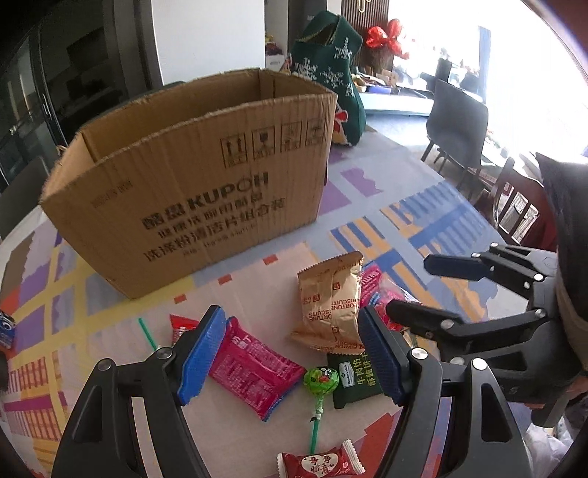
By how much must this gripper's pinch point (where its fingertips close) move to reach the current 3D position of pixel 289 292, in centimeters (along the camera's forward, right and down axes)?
(8.2, -0.2, 0.6)

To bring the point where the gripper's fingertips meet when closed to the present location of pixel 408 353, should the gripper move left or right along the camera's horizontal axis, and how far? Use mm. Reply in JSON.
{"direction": "right", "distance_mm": 45}

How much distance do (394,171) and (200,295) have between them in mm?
341

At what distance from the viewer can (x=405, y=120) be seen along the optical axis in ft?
7.52

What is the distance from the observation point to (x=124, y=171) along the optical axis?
0.340ft

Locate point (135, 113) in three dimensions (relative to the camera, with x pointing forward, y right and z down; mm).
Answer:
(172, -174, -153)

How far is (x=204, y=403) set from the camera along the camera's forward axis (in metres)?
0.15

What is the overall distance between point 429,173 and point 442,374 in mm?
393

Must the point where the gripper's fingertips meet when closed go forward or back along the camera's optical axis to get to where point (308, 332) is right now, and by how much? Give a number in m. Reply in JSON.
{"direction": "forward", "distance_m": 0.042}

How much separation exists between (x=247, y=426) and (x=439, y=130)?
1556 millimetres

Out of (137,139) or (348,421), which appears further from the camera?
(137,139)

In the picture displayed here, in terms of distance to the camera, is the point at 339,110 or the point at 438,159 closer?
the point at 339,110

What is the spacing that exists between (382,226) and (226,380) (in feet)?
0.79

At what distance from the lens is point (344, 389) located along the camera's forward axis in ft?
0.49

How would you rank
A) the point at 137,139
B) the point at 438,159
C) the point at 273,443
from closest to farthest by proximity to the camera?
the point at 273,443
the point at 137,139
the point at 438,159

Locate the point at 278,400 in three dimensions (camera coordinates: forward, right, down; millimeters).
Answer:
(146, -10, 115)

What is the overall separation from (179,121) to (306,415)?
1.072ft

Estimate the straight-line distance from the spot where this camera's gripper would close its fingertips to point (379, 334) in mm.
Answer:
58

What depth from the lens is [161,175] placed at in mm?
122

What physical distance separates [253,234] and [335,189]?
0.14 meters

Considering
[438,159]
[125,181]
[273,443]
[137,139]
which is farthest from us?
[438,159]

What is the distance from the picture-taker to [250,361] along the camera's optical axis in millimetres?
159

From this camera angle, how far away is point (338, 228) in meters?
0.26

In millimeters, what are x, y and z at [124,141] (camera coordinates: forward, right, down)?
(187, -195, -127)

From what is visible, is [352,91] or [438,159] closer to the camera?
[352,91]

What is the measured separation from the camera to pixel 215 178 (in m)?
0.15

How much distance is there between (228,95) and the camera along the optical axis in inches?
8.56
